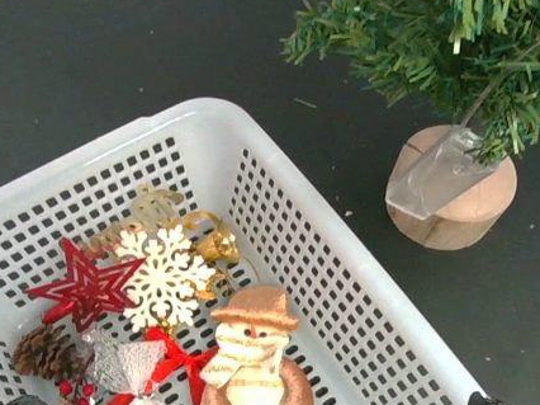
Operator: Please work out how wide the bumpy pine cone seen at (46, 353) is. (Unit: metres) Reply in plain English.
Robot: The bumpy pine cone seen at (46, 353) measures 0.043m across.
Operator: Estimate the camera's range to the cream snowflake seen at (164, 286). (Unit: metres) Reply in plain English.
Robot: The depth of the cream snowflake seen at (164, 286) is 0.386m.
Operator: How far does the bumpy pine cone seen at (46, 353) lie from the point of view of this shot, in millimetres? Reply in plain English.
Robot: The bumpy pine cone seen at (46, 353) is at a depth of 354mm.
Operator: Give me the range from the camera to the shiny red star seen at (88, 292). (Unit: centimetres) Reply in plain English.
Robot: The distance between the lens and the shiny red star seen at (88, 292) is 37.1cm.
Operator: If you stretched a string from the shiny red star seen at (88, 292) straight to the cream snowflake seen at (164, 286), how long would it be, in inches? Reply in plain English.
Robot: Measured point to point, the shiny red star seen at (88, 292) and the cream snowflake seen at (164, 286) are 2.2in apart.
